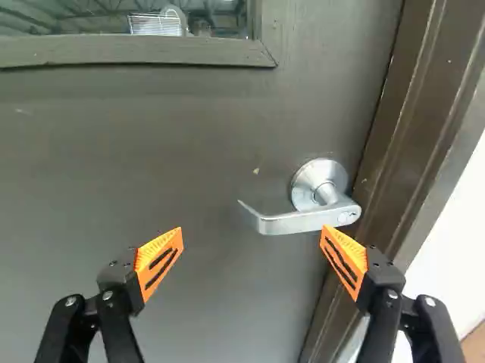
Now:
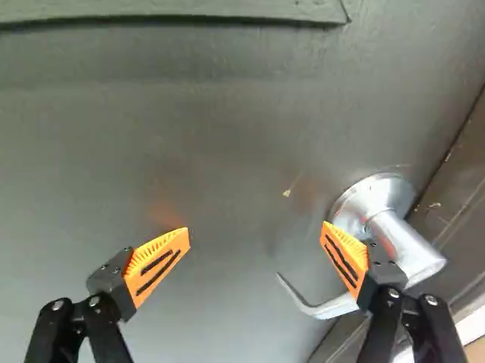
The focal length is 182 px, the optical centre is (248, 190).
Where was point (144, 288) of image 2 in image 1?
moved
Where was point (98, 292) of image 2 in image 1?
on the gripper
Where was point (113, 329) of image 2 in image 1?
on the gripper
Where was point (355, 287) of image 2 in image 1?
on the gripper
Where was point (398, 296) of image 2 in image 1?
on the gripper
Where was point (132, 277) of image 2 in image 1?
moved
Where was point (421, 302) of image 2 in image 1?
on the gripper
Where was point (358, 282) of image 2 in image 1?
on the gripper
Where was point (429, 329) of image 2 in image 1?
on the gripper
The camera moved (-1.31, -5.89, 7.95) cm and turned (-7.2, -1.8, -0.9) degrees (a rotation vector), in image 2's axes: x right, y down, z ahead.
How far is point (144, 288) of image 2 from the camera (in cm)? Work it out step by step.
In image 1: it moved, so can't triangulate
Depth by eye ~ 12.5 cm
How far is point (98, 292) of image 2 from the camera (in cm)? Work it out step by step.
In image 1: it moves with the camera, so can't triangulate
Depth by eye ~ 10.3 cm
